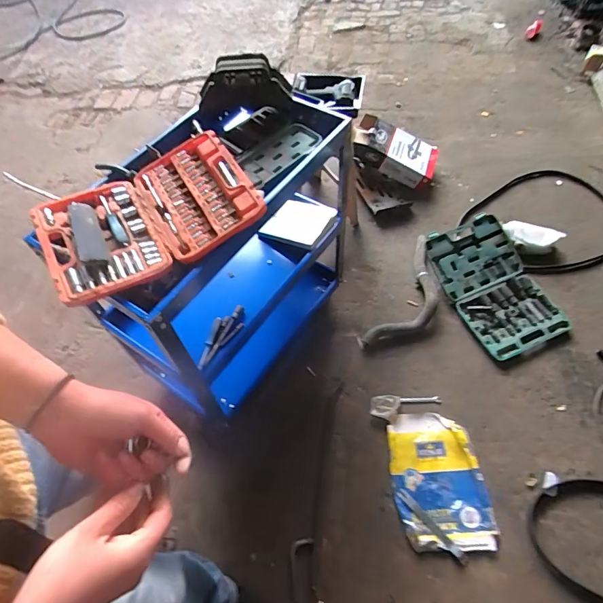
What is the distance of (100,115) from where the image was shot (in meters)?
2.27

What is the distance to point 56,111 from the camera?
2.29m

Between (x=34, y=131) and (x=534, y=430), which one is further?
(x=34, y=131)

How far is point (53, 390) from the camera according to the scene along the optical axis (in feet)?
1.17

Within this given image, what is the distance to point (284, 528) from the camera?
112.6cm

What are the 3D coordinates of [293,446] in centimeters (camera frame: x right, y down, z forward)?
(-2.4, 44.0, 125.1)

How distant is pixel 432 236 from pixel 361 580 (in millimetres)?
1114

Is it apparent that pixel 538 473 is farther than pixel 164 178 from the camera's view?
Yes

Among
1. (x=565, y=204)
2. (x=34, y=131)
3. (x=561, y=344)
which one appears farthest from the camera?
(x=34, y=131)

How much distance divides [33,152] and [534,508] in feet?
8.57

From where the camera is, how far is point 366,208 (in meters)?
1.72

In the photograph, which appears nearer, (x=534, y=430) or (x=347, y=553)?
(x=347, y=553)

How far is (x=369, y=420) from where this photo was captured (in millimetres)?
1261

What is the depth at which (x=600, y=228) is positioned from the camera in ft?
5.32

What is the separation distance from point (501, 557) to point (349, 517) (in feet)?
1.27

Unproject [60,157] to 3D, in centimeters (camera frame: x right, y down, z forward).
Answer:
(-120.3, -72.1, 206.1)

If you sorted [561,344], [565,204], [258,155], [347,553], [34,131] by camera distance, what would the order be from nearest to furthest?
1. [258,155]
2. [347,553]
3. [561,344]
4. [565,204]
5. [34,131]

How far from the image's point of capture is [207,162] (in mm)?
818

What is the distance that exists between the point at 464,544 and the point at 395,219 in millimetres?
1164

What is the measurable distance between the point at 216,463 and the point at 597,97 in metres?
2.52

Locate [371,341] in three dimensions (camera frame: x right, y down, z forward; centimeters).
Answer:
(23.7, 13.8, 140.3)

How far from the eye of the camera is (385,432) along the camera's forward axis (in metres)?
1.24

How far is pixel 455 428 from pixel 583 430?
0.36m
